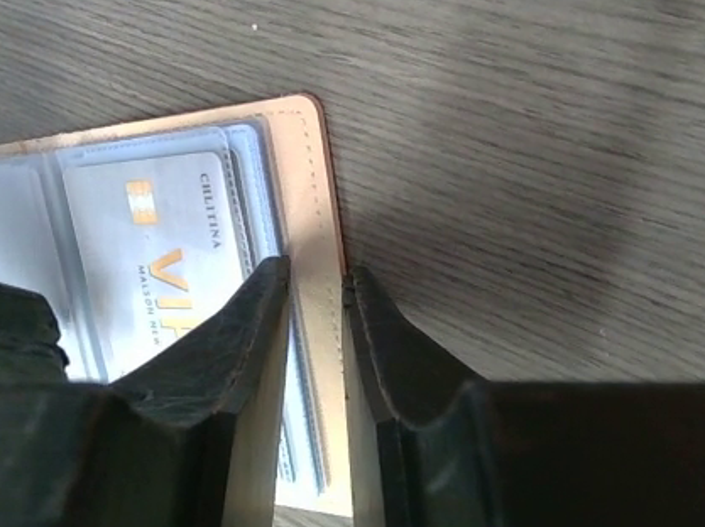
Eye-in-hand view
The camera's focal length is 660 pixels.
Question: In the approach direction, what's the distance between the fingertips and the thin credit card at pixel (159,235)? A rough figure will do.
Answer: around 2 cm

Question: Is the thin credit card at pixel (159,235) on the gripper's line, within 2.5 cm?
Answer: no

